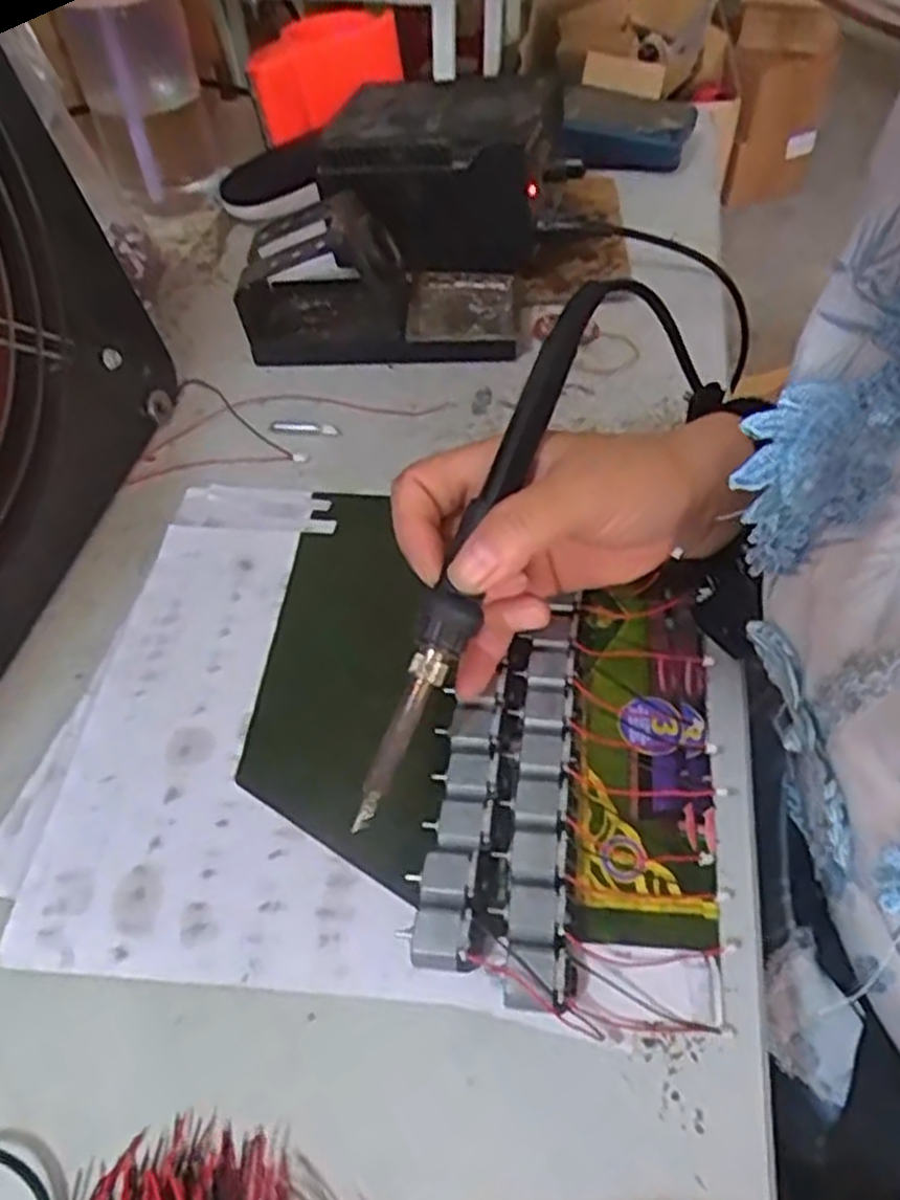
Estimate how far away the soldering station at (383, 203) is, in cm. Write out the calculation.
Opposite edges: (250, 244), (534, 244)
Real size ≈ 18.0 cm
Apparent size = 534 - 250 = 284 px
Focal length ≈ 840 px
Distance from the camera = focal length · real size / apparent size = 840 · 18.0 / 284 = 53.2 cm
